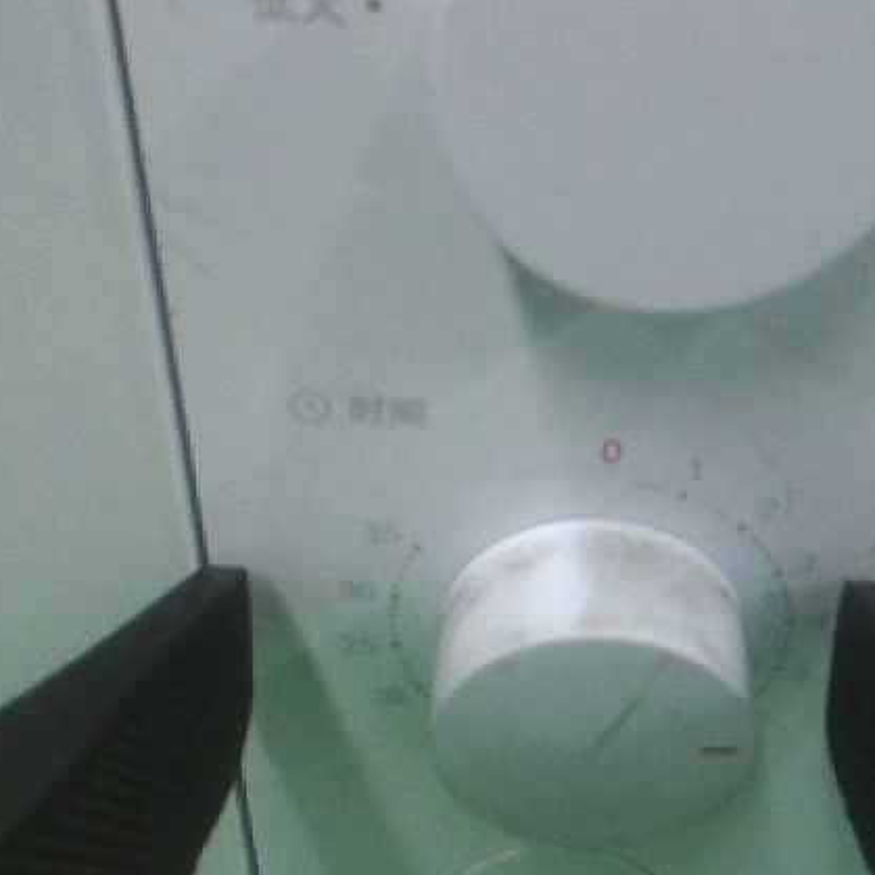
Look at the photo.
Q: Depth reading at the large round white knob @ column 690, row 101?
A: Somewhere near 76mm.
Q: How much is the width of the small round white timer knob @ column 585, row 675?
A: I'd estimate 35mm.
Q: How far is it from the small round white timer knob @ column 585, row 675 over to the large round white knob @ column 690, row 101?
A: It comes to 62mm.
